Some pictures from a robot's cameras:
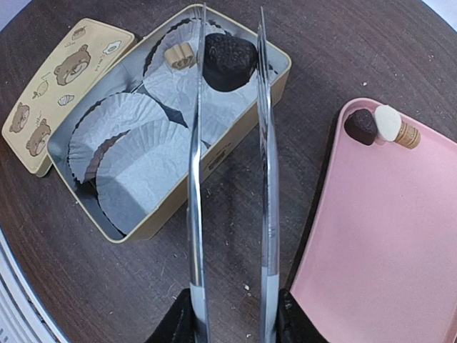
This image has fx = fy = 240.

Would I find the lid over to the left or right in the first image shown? Left.
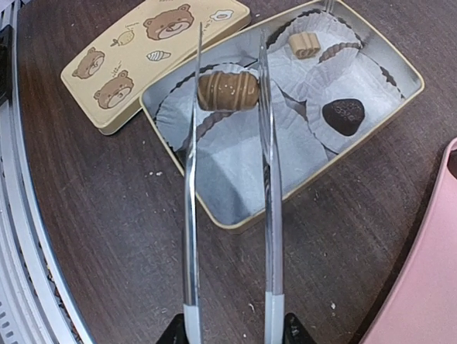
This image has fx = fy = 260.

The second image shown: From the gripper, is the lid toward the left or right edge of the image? Left.
